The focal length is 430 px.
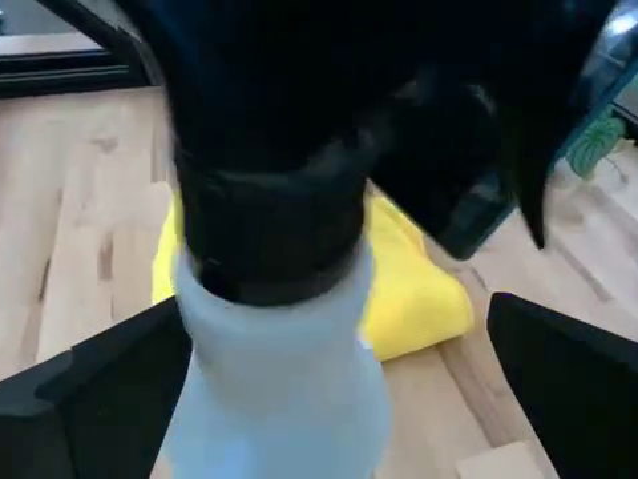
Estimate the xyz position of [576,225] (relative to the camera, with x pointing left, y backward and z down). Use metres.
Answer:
(-0.225, -0.381, -0.012)

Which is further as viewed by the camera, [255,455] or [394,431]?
[394,431]

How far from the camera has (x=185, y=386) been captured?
0.104m

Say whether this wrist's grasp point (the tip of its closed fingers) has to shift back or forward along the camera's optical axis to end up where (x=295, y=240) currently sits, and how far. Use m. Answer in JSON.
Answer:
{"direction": "back", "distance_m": 0.040}

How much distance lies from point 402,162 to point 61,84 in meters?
0.463

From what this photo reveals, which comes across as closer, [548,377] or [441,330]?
[548,377]

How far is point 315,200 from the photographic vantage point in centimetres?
6.6

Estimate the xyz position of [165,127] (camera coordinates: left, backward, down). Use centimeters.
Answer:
(16.4, -45.8, -12.0)

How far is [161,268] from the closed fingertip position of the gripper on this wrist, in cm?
22.9

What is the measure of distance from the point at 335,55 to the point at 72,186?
1.288 ft

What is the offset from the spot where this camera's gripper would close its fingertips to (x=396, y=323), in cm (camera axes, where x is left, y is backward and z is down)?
(-4.0, -15.8, 3.3)

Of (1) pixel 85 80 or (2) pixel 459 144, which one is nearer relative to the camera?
(2) pixel 459 144

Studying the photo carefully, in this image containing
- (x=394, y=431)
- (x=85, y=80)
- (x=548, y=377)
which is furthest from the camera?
(x=85, y=80)

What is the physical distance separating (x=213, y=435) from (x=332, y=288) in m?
0.051

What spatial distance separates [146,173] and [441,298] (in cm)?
28.8

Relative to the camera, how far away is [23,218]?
0.349 m

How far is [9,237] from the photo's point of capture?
33.3cm

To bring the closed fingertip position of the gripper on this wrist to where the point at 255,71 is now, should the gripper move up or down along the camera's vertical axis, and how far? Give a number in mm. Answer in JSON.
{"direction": "up", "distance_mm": 41}

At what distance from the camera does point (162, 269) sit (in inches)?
11.94

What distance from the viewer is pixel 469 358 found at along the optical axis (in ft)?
0.926

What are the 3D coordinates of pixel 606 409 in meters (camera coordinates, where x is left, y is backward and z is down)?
(-0.048, -0.073, 0.028)

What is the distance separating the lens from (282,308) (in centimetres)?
7.7

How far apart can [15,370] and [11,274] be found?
0.084 metres

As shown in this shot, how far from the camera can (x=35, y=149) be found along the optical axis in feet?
1.369

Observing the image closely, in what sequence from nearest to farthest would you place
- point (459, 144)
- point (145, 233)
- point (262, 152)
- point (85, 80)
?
point (262, 152), point (459, 144), point (145, 233), point (85, 80)

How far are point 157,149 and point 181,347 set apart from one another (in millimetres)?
376

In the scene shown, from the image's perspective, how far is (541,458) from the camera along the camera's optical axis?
0.788 ft
